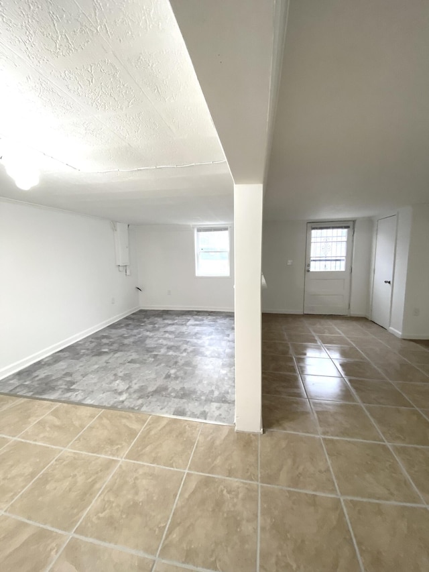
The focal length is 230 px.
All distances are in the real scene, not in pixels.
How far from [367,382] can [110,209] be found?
414 centimetres

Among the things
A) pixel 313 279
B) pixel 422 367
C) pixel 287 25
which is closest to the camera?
pixel 287 25

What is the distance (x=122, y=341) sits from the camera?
12.7ft

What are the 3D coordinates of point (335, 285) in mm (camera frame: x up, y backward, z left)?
(15, -5234, -2718)

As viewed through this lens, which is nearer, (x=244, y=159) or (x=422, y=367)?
(x=244, y=159)

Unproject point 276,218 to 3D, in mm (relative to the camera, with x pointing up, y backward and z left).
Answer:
(1389, -4781, -1272)

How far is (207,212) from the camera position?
3.97 meters

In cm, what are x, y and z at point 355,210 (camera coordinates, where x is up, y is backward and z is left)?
(128, -399, -241)

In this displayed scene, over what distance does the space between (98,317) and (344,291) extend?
524 cm

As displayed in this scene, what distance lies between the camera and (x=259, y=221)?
166 centimetres

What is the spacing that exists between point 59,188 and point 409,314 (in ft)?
17.0

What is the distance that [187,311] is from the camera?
580 cm

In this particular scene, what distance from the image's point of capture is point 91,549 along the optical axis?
114cm

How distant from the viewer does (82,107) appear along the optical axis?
1.17 m

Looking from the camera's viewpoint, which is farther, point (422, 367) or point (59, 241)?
point (59, 241)

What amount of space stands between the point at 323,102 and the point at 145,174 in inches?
59.0

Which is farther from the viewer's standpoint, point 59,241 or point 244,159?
point 59,241

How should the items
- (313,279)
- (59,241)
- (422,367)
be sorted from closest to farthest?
(422,367), (59,241), (313,279)

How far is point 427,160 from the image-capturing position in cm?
187

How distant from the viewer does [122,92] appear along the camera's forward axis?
41.7 inches

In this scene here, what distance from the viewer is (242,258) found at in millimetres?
1716

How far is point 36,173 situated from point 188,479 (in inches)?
90.8

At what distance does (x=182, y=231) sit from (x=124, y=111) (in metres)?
4.51
